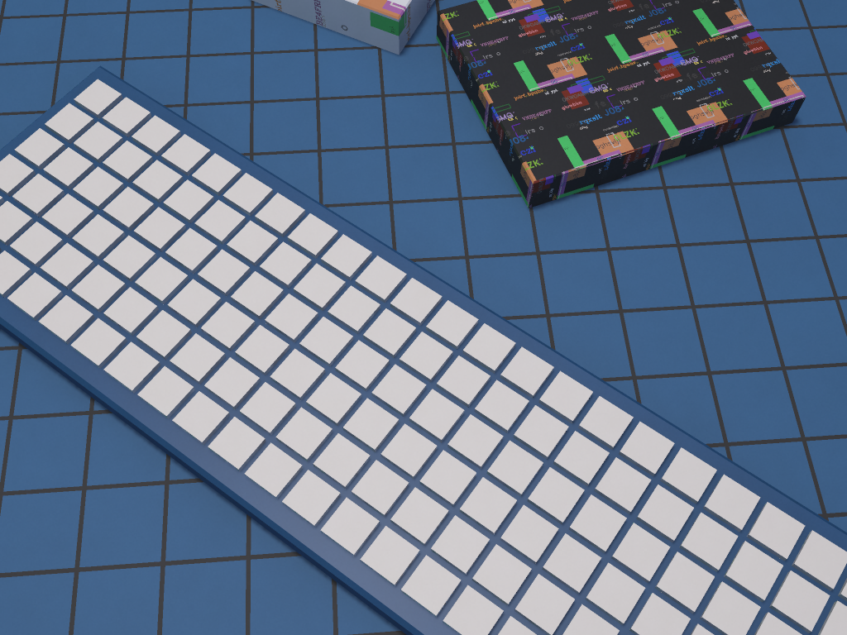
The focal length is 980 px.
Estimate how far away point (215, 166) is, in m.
0.453
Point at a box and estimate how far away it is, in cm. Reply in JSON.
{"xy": [611, 84], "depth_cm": 47.5}
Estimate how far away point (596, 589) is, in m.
0.362
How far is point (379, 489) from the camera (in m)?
0.379
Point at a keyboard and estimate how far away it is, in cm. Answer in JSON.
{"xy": [378, 400], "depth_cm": 40.1}
